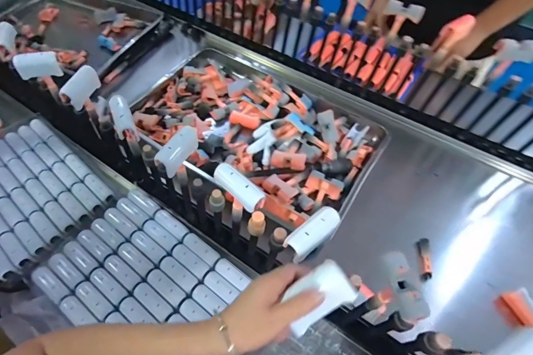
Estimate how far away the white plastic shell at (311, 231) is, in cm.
39.0
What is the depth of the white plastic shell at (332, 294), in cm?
33.1
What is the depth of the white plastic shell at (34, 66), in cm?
58.1
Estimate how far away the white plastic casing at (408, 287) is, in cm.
35.8
